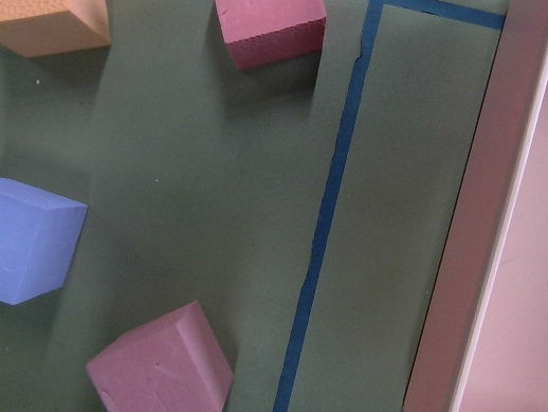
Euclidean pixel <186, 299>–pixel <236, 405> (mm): 82
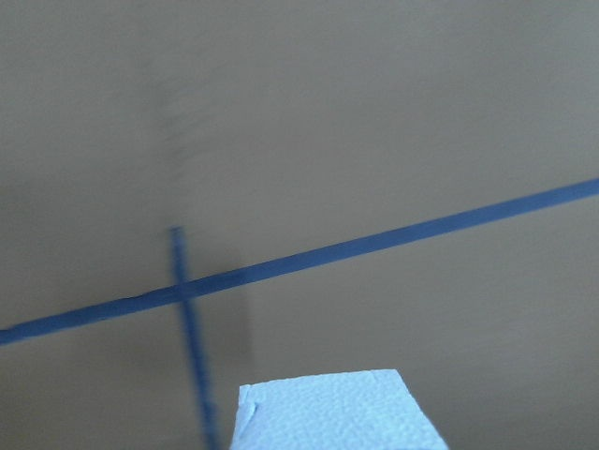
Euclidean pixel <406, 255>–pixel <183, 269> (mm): 128
